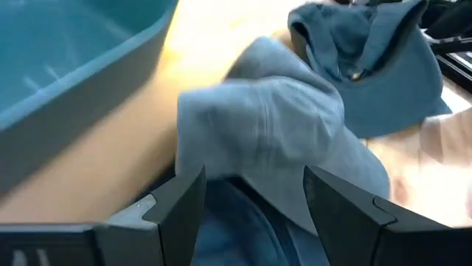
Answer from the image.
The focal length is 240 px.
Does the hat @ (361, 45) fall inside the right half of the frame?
yes
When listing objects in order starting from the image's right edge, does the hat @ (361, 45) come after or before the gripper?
before
